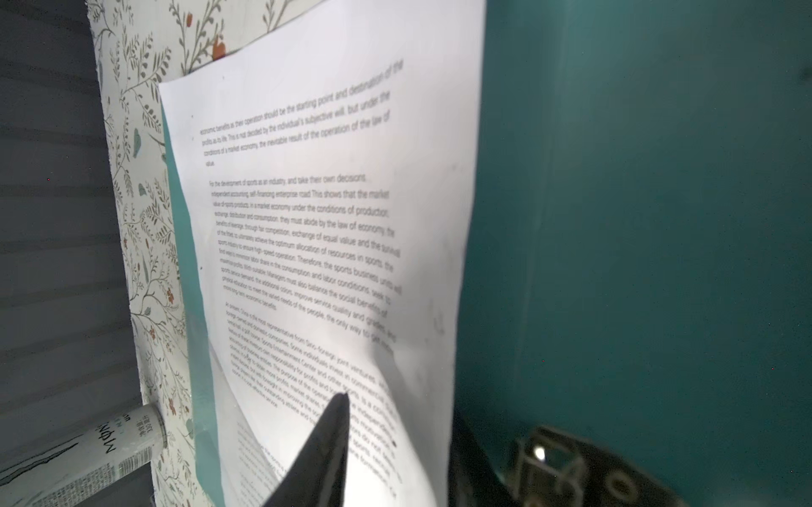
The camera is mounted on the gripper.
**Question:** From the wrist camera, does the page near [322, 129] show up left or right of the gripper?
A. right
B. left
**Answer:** B

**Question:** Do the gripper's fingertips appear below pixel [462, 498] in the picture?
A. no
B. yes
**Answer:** A

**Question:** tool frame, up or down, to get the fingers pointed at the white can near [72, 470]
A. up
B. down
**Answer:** B

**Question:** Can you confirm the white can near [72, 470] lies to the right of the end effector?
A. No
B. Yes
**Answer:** A

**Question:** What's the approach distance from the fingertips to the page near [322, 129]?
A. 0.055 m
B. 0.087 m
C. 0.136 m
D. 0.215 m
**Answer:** A

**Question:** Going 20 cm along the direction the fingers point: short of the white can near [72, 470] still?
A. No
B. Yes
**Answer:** A

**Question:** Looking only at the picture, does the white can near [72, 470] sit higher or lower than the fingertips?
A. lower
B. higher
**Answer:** A

